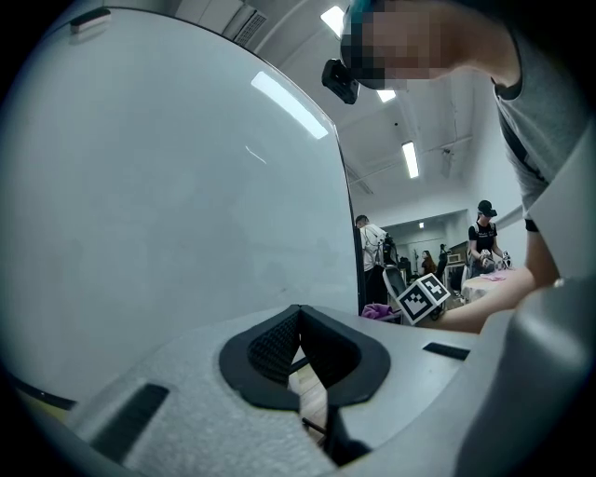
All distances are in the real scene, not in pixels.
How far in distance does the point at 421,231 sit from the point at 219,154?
5.346m

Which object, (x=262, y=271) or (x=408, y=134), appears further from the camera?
(x=408, y=134)

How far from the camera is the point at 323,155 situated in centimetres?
42.0

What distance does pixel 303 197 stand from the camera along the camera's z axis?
0.292m

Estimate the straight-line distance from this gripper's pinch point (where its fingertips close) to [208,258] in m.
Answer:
0.117

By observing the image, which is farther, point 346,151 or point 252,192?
point 346,151

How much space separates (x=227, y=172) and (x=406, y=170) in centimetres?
437.8

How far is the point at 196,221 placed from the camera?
0.465 feet

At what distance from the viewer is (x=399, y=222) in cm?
365.8

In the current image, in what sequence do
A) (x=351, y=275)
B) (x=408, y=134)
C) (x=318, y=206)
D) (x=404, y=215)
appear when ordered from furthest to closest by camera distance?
(x=404, y=215) → (x=408, y=134) → (x=351, y=275) → (x=318, y=206)

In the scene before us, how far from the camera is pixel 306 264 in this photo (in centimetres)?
25.7

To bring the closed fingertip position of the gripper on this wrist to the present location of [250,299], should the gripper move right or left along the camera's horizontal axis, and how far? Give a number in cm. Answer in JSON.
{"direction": "left", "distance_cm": 6.7}

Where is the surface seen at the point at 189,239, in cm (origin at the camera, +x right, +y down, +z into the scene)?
(-11.8, 0.5, 13.4)

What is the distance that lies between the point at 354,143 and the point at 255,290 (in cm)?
327.6

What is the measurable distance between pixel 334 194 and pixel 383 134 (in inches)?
117.38

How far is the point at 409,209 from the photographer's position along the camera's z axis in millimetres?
3406

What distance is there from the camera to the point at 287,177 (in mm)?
269

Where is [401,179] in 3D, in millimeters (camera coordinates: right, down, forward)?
(3014, -1598, 3311)

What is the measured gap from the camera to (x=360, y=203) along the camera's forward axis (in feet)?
14.763

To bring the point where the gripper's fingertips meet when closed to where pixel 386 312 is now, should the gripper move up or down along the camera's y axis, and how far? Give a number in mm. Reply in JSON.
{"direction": "down", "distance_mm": 144}

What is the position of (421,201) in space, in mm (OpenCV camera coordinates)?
(3518, -944, 3134)

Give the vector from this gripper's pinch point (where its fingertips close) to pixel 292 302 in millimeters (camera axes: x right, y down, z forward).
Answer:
(-13, 56, 106)

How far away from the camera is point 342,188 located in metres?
0.464

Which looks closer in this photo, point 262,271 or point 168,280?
point 168,280

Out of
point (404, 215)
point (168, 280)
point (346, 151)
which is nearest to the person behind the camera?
point (168, 280)

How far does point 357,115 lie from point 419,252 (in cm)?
426.3

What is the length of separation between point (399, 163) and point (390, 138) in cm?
83.3
